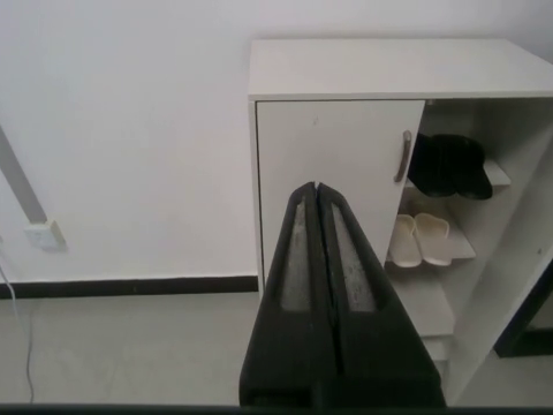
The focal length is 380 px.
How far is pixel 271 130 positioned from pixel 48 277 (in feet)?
2.92

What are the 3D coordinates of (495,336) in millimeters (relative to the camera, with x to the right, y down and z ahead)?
(440, 258, 738)

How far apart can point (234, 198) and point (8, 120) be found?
0.49 meters

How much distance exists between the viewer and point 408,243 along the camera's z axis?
0.81m

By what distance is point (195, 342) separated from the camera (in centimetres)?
100.3

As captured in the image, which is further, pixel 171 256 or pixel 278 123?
pixel 171 256

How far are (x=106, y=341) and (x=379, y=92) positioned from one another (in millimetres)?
937

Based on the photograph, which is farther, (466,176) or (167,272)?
(167,272)

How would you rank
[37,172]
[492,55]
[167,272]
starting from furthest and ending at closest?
[167,272], [37,172], [492,55]

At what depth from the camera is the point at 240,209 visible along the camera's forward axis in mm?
933

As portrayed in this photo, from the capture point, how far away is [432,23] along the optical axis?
26.71 inches

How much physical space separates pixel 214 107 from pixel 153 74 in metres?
0.13

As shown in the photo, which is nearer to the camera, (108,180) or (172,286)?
(108,180)

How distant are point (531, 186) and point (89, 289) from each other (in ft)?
3.62

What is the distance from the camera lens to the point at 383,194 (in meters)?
0.59

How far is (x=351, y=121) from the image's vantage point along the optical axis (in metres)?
0.51

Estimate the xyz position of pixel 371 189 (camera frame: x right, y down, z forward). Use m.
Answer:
(0.147, -0.027, 0.581)

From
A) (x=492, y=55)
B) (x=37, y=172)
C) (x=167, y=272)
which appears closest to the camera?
(x=492, y=55)

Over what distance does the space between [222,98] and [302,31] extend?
196 mm

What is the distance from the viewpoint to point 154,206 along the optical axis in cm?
91.6

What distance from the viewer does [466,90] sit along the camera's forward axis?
1.590 ft

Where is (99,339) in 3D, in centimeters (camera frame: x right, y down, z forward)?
(-47.3, 35.4, 101.6)

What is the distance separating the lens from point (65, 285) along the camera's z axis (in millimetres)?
1073
